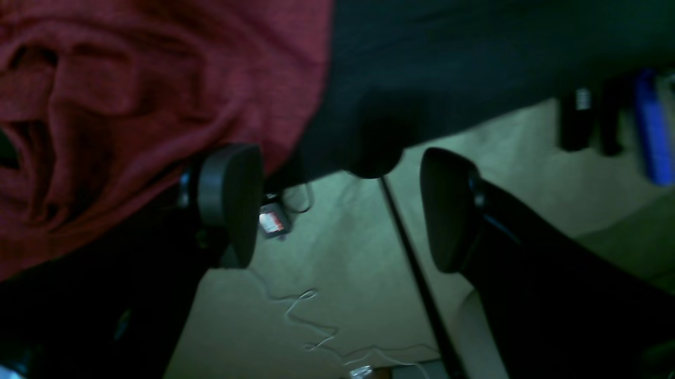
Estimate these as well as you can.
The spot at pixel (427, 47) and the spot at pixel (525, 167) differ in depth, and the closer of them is the spot at pixel (427, 47).
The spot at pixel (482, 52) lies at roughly 12.3 cm from the camera.
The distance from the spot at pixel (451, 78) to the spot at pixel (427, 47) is 1.7 cm.
